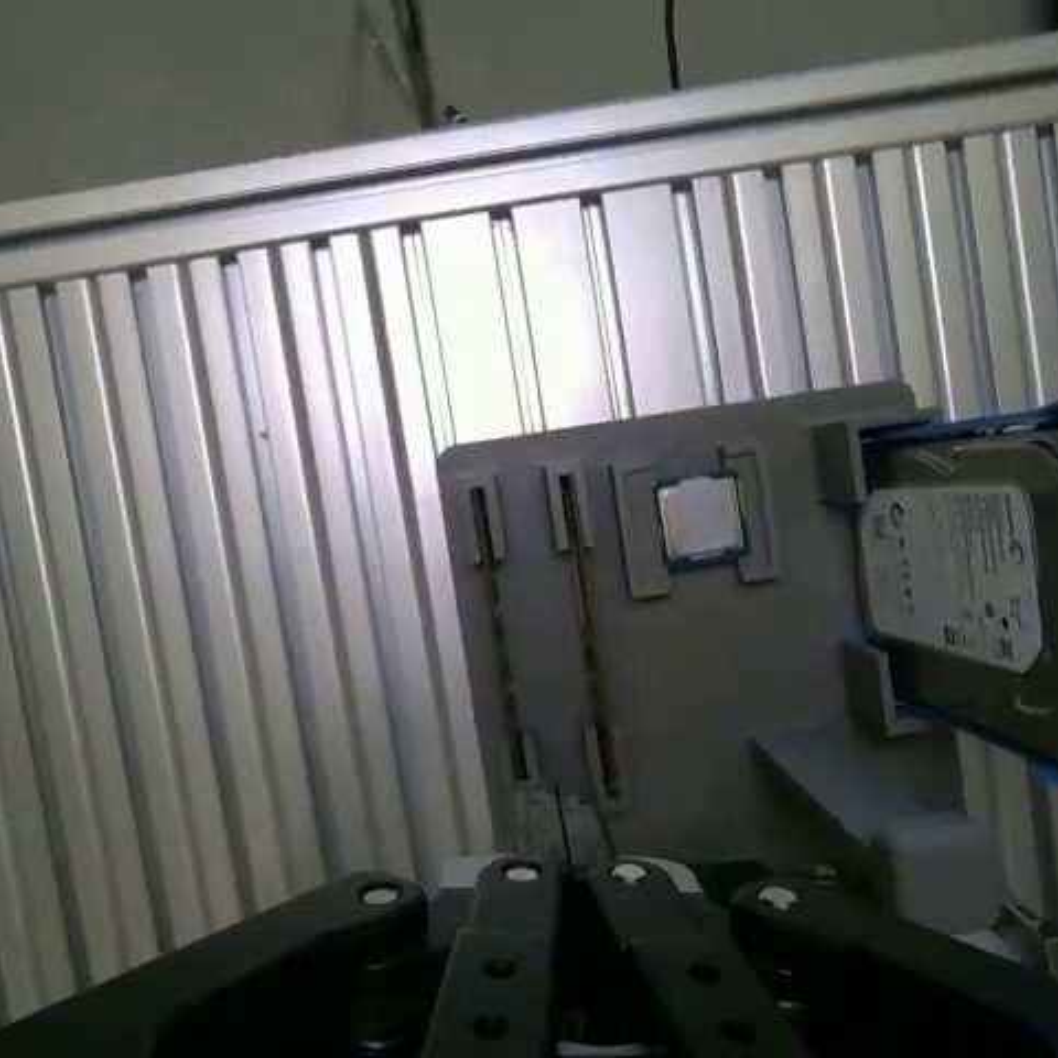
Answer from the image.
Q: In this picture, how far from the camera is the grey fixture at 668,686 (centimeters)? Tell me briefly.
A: It's roughly 37.3 centimeters from the lens.
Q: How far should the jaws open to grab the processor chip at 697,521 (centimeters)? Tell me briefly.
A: Approximately 3.3 centimeters.
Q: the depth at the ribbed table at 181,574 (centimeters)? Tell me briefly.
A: 37.8 centimeters or so.
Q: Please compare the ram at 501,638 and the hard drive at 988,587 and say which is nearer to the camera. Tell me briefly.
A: The hard drive is nearer the lens.
